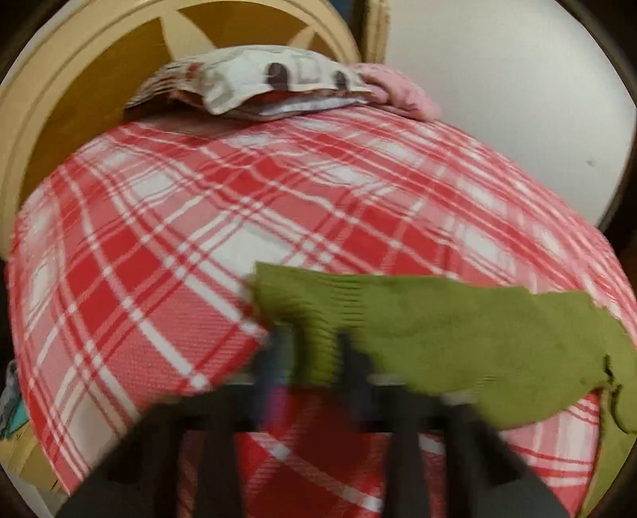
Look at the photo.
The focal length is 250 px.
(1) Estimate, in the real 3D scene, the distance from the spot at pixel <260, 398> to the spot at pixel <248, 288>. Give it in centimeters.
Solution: 7.3 cm.
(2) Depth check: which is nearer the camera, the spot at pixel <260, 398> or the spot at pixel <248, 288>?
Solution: The spot at pixel <260, 398>.
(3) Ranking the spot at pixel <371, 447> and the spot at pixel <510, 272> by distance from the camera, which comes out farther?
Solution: The spot at pixel <510, 272>.
